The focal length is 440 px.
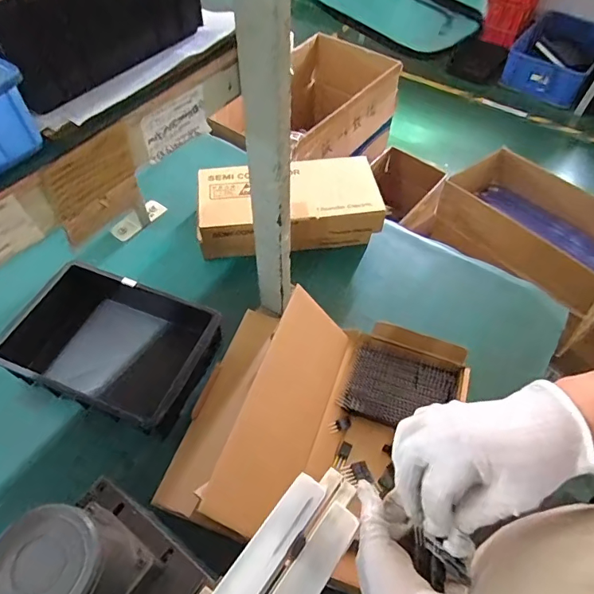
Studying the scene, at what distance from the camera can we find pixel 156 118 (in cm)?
41.1

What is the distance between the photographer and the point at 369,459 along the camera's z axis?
2.133 feet

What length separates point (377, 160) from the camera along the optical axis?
5.903 ft

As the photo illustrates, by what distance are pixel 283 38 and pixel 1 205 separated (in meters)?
0.283

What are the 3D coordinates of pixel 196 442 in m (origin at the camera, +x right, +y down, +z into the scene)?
(-0.148, 0.213, 0.652)

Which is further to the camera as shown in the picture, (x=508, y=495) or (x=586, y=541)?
(x=508, y=495)

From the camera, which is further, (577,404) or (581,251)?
(581,251)

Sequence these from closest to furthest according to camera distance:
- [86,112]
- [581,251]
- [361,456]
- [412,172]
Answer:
[86,112], [361,456], [581,251], [412,172]

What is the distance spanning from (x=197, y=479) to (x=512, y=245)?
3.301ft

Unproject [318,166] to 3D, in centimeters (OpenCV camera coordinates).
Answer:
(4.2, -25.2, 86.1)

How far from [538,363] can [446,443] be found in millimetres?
548

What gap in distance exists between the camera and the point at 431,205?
1.575m

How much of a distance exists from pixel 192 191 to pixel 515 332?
701mm

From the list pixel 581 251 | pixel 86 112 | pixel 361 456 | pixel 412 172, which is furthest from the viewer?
pixel 412 172

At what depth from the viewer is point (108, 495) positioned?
454 mm

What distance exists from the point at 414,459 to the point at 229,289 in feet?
1.886

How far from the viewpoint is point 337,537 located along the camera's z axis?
31.1 centimetres

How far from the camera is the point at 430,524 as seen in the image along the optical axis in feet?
1.107

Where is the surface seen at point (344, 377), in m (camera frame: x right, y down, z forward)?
(0.073, 0.125, 0.685)

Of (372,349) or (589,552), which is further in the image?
(372,349)

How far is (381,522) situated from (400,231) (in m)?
0.634

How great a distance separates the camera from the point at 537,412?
32.7 centimetres

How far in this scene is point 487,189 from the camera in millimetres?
1306
